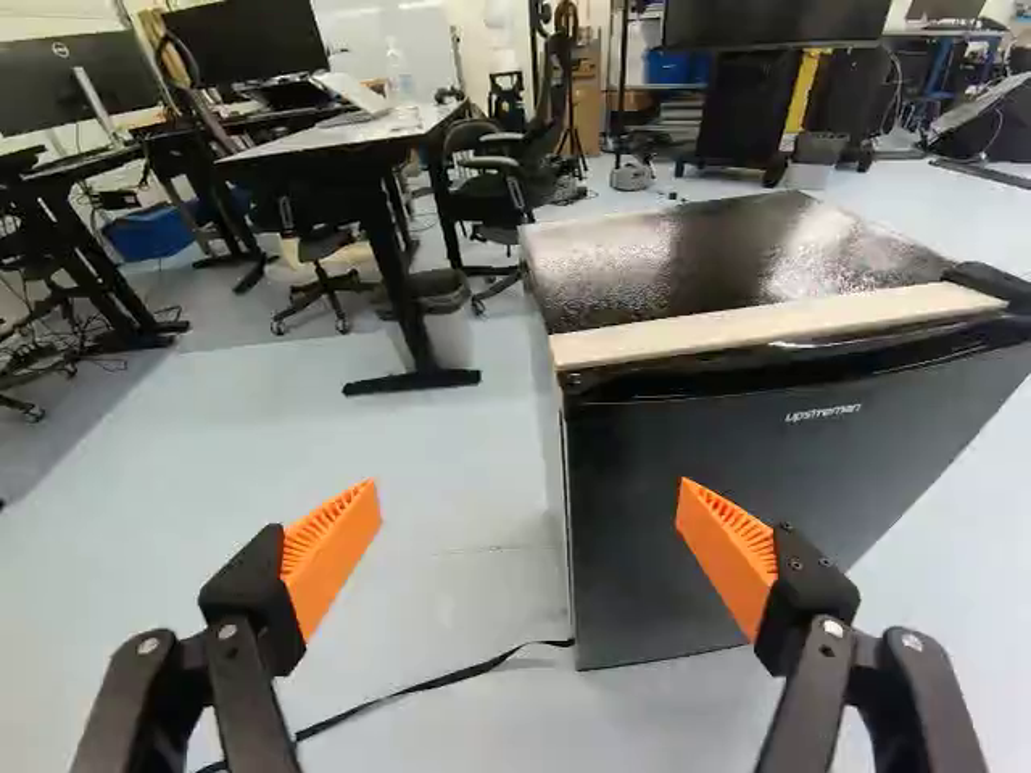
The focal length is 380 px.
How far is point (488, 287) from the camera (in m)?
2.23
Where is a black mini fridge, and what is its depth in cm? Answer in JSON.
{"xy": [822, 430], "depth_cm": 36.5}
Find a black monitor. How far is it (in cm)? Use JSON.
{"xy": [728, 24], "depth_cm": 285.0}
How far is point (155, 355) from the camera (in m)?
2.05
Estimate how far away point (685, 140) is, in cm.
405.8
